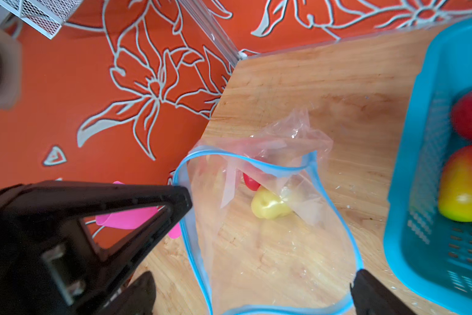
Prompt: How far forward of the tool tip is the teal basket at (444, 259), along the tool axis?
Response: Around 96 millimeters

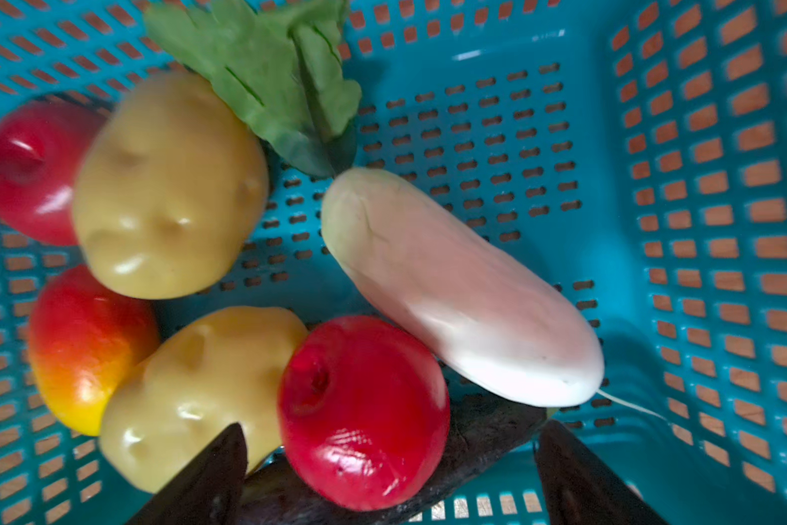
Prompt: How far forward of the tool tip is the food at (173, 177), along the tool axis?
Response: Around 64 millimeters

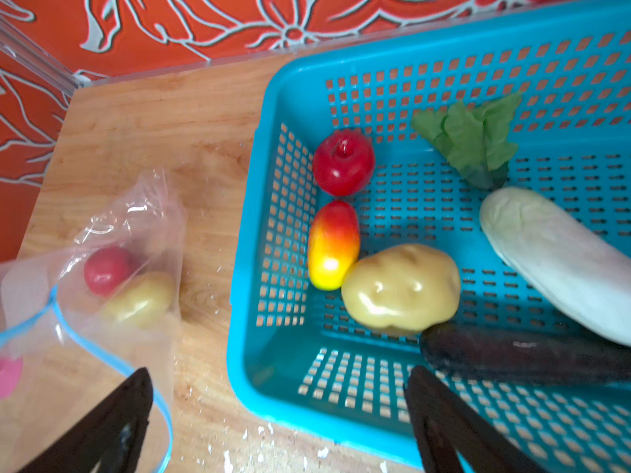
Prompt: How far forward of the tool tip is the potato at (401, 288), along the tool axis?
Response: Around 102 millimeters

